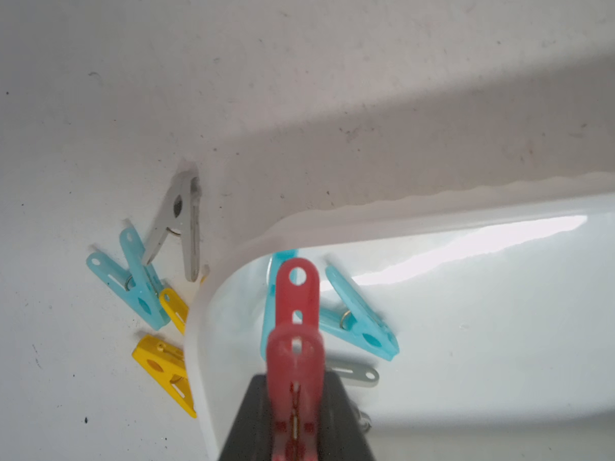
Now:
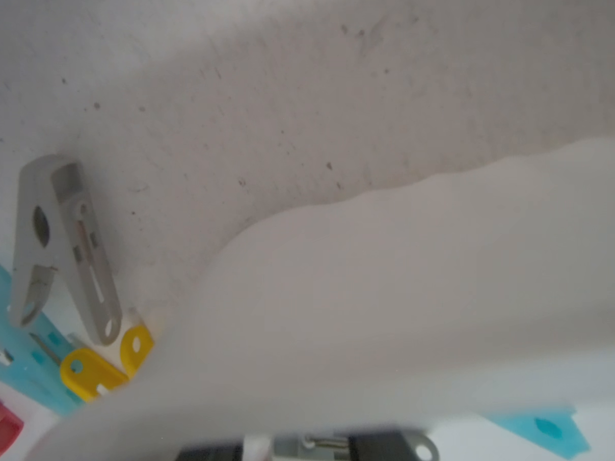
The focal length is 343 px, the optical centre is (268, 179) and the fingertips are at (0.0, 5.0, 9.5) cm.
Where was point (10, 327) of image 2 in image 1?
[140, 264]
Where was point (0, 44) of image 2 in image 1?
[174, 115]
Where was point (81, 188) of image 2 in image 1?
[198, 190]
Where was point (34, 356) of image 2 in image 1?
[147, 286]
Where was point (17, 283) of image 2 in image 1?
[152, 237]
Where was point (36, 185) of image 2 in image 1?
[182, 184]
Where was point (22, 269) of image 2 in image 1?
[160, 228]
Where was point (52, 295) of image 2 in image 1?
[160, 251]
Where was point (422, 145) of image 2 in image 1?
[374, 187]
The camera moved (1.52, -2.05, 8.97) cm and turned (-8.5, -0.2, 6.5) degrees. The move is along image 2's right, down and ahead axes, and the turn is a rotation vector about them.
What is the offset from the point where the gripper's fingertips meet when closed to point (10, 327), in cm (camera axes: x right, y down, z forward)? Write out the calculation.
Same point in image 1: (140, 264)
Lens distortion: small
With the camera's turn undone = (140, 264) rotated by (8.5, 0.2, -6.5) degrees = (152, 225)
Disparity in x = 152 - 10 = 142 px
Pixels from centre = 152 - 268 = -116 px
Depth = (focal length * move right - pixels from centre * move ahead) / disparity = (343 * 1.52 - (-116) * 8.97) / 142 = (521.36 - (-1040.52)) / 142 = 1561.88 / 142 = 11.0 cm
Right of the camera ≈ -8.3 cm
Down from the camera ≈ 4.5 cm
From the fingertips = (right, down, depth) - fingertips = (-8.3, 4.5, 11.0) - (0.0, 5.0, 9.5) = (-8.3, -0.5, 1.5) cm
Between the fingers? no
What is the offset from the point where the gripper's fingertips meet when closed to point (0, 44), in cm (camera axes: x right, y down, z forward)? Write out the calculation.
Same point in image 1: (174, 115)
Lens distortion: small
With the camera's turn undone = (174, 115) rotated by (8.5, 0.2, -6.5) degrees = (162, 72)
Disparity in x = 162 - 0 = 162 px
Pixels from centre = 162 - 268 = -106 px
Depth = (focal length * move right - pixels from centre * move ahead) / disparity = (343 * 1.52 - (-106) * 8.97) / 162 = (521.36 - (-950.82)) / 162 = 1472.18 / 162 = 9.1 cm
Right of the camera ≈ -7.1 cm
Down from the camera ≈ -3.4 cm
From the fingertips = (right, down, depth) - fingertips = (-7.1, -3.4, 9.1) - (0.0, 5.0, 9.5) = (-7.1, -8.4, -0.4) cm
Between the fingers? no
